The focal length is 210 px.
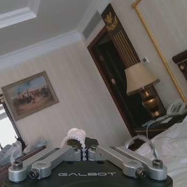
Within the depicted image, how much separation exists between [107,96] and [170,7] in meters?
2.095

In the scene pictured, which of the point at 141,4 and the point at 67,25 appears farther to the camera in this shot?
the point at 67,25

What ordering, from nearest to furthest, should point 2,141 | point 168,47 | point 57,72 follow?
point 168,47 < point 2,141 < point 57,72

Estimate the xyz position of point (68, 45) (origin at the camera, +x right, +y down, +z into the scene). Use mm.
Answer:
(-478, -921, 3997)

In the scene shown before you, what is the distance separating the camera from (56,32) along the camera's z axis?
3751 millimetres

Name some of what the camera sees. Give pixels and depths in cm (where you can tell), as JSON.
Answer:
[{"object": "framed painting", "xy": [30, 95], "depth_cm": 351.4}, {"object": "silver wire hook", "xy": [144, 144]}, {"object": "lit lamp", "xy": [142, 78], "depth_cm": 265.7}]

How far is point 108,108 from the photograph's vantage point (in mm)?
4032

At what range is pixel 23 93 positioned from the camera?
347.2cm

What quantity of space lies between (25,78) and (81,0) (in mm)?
1560

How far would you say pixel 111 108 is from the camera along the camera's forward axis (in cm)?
405.2

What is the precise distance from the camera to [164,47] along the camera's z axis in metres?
2.572

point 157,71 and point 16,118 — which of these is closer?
point 157,71

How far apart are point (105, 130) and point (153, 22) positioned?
2.100 metres

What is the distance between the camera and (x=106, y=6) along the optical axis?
3.115 metres

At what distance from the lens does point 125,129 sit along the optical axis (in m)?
4.069

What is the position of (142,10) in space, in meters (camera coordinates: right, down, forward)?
(0.586, -0.997, 2.607)

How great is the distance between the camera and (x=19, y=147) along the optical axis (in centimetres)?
292.2

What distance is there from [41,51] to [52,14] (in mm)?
921
